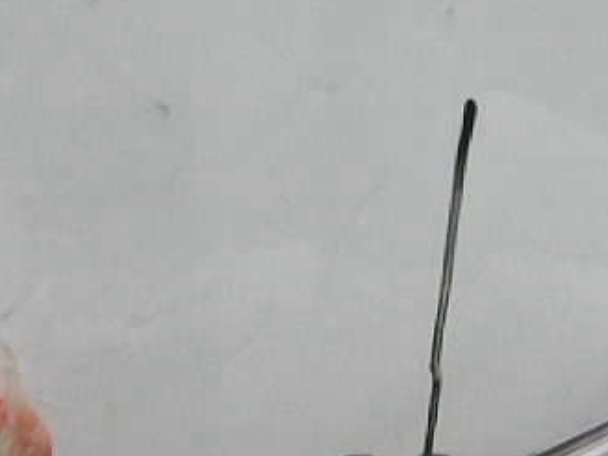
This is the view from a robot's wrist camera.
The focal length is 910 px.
<question>i need the depth for the spot at (38, 405)
A rough figure will do. Use a full sentence.</question>
<answer>In camera coordinates, the spot at (38, 405) has a depth of 17 cm.</answer>
<question>Please identify which of the spot at (106, 393) and the spot at (562, 65) is nearest the camera. Use a full sentence.</question>
<answer>Between the spot at (106, 393) and the spot at (562, 65), the lens is nearest to the spot at (106, 393).</answer>
<question>The spot at (577, 228) — depth? A rough figure will do. Use a full sentence.</question>
<answer>From where the picture was taken, the spot at (577, 228) is about 25 cm away.</answer>
<question>Are the camera and the spot at (499, 71) separated by more than 10 cm?</question>
<answer>yep</answer>
<question>From the camera, how far is the spot at (219, 201)? A rough figure will do. Tell me briefly.</question>
<answer>The depth of the spot at (219, 201) is 17 cm.</answer>
<question>Checking: how far is the spot at (199, 395) from my camera right now? A rough figure will do. Use a full sentence.</question>
<answer>From the lens, the spot at (199, 395) is about 19 cm away.</answer>
<question>What is the direct line distance between the spot at (106, 393) and the spot at (562, 65)? A rough figure will do. Use a full sentence.</question>
<answer>The 3D distance between the spot at (106, 393) and the spot at (562, 65) comes to 13 cm.</answer>
